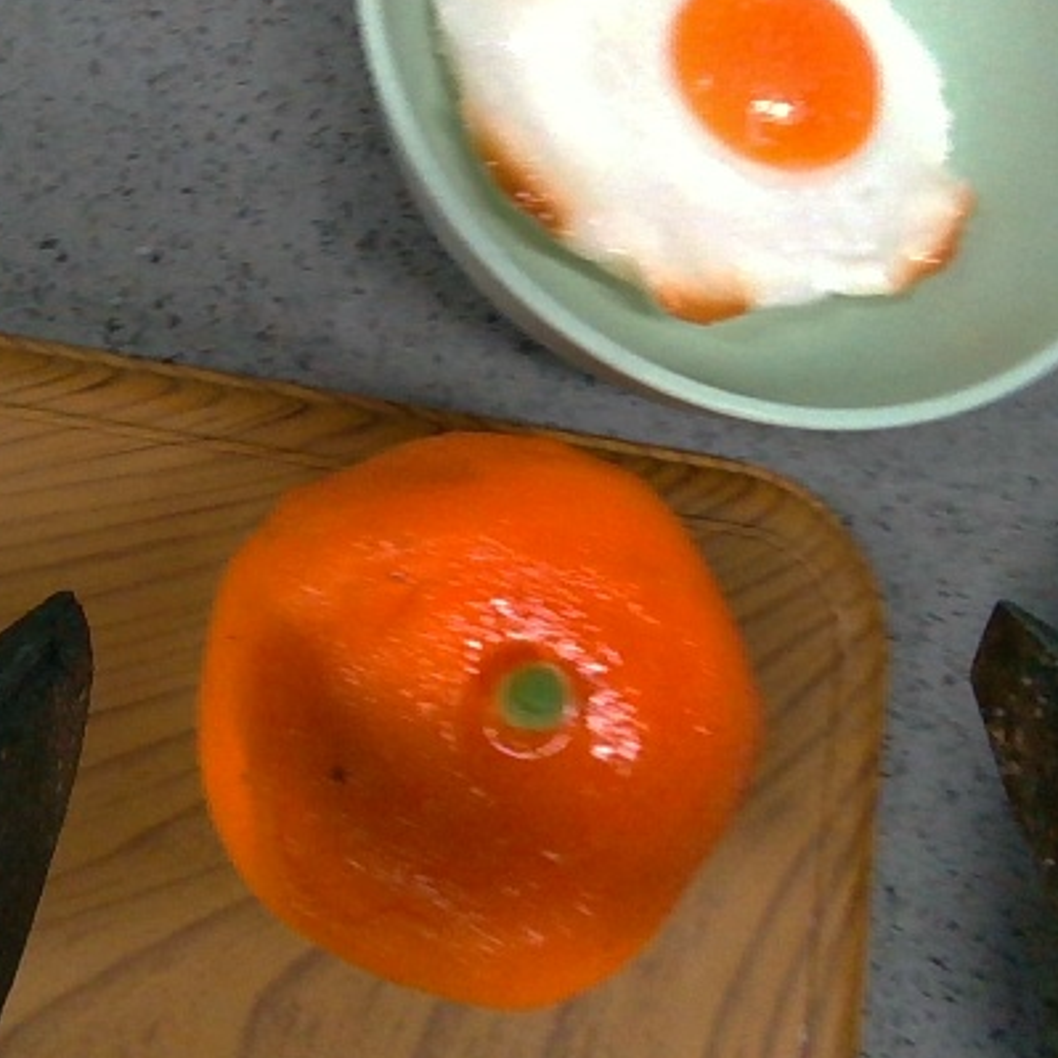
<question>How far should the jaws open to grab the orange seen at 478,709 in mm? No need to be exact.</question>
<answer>That'd be about 66 millimetres.</answer>
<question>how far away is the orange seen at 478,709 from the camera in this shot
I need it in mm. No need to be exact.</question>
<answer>Somewhere near 113 millimetres.</answer>
